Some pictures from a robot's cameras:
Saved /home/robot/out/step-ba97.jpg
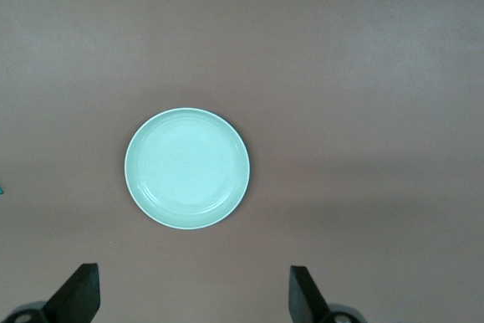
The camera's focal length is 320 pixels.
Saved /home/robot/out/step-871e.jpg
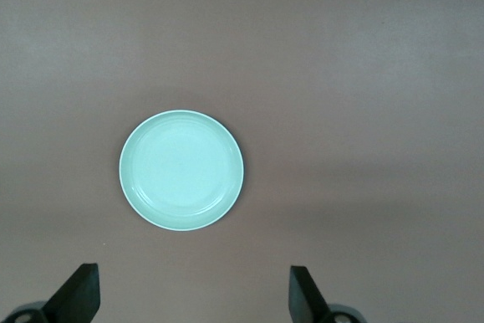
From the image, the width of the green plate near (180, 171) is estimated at 0.20 m.
